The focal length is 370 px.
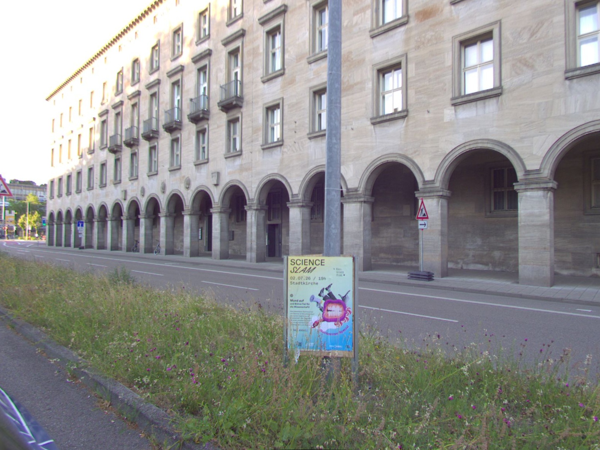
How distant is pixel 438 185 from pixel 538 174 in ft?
11.0

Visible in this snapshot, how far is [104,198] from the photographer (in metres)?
38.0

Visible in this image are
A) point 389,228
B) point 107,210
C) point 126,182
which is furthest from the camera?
point 107,210

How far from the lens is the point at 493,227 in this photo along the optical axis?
16.1 metres

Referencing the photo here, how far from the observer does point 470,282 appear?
13115 mm

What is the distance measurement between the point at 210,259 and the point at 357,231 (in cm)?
1228

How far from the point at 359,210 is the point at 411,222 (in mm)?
3543

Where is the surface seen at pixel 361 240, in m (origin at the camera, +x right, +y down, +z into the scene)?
(2.76, 0.66, 16.70)

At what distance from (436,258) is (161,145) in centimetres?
2392

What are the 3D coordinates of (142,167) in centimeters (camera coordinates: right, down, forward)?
(-1335, -478, 3225)

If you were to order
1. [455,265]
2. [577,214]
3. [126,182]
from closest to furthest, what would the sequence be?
[577,214] → [455,265] → [126,182]

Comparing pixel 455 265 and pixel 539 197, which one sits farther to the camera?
pixel 455 265

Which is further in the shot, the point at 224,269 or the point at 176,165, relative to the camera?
the point at 176,165

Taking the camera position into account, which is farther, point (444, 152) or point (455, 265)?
point (455, 265)

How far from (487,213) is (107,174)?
115 feet

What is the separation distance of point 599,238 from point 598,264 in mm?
967

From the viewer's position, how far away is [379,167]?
16287 mm

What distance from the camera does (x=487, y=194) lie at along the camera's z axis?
1624cm

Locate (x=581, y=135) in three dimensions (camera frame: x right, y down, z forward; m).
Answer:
(8.66, -2.67, 11.23)

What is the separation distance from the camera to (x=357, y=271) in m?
16.9

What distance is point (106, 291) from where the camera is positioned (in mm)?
8443

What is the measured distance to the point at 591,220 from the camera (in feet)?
44.9

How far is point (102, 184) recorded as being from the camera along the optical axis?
3907 cm
